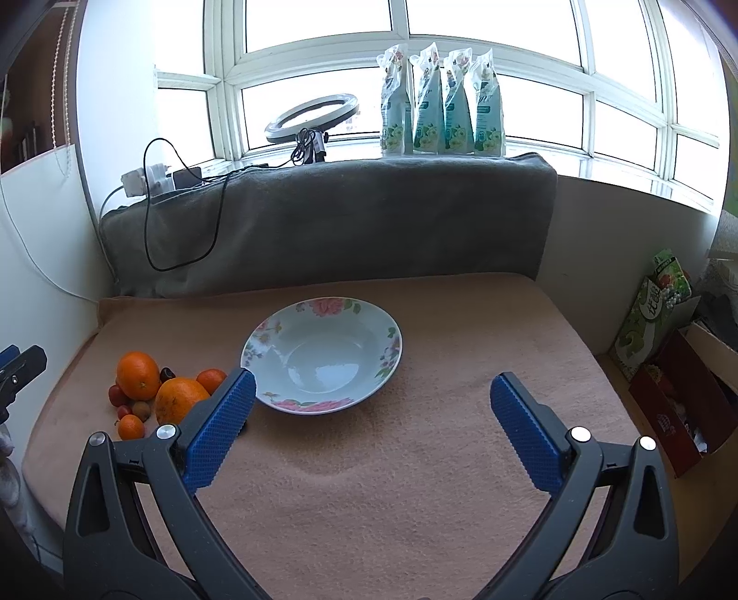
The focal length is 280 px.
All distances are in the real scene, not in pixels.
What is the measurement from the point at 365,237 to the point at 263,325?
0.599ft

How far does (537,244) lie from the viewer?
1.308 ft

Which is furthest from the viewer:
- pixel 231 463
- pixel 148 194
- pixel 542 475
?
pixel 148 194

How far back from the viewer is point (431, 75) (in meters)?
0.412

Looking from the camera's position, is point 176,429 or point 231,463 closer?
point 176,429

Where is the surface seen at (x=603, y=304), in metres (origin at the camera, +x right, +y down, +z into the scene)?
(0.522, 0.030, 0.481)

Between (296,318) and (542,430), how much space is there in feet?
1.090

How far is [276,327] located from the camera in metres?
0.347

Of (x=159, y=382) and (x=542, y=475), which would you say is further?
(x=159, y=382)

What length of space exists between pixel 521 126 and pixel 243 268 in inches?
48.97

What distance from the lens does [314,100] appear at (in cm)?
68.9

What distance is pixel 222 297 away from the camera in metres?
0.433

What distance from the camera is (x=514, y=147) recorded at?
38.66 inches

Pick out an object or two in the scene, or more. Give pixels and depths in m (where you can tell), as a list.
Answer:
- grey blanket (351,217): 0.378 m
- floral plate (390,342): 0.309 m
- ring light (312,118)

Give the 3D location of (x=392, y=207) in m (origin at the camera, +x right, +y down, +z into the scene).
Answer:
(0.029, -0.114, 0.373)

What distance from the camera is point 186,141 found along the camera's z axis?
758mm

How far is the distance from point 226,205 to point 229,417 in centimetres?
36.6

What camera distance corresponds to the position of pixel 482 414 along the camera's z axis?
0.241 metres
